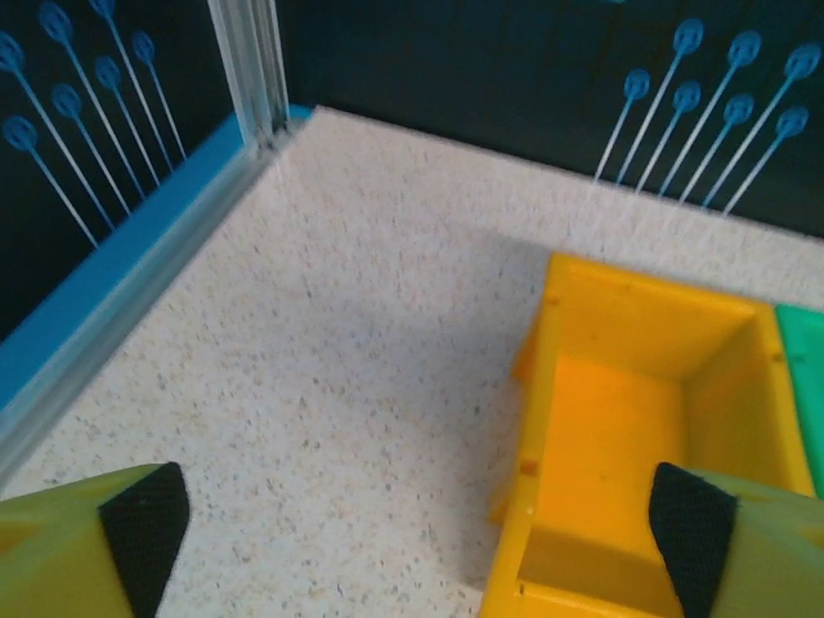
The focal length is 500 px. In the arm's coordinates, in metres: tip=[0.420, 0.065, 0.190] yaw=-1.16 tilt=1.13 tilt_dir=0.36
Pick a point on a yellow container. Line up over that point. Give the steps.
Yellow container: pixel (645, 372)
Going straight down, the gripper lands at: (385, 610)
Error right in the image: about 0.160 m
Error up in the image: about 0.133 m
Image right, in the arm's axes = (cos(yaw), sin(yaw)) = (cos(-1.16), sin(-1.16)) = (0.399, -0.917)
Image up, in the arm's axes = (-sin(yaw), cos(yaw)) = (0.917, 0.399)
Move = error right * image right + error up * image up = 0.160 * (0.399, -0.917) + 0.133 * (0.917, 0.399) = (0.186, -0.094) m
New position = tip + move = (0.420, 0.065) + (0.186, -0.094) = (0.606, -0.029) m
Length of the move = sqrt(0.186^2 + (-0.094)^2) = 0.208 m
Already lined up (within 0.02 m)? 0.208 >= 0.02, so no
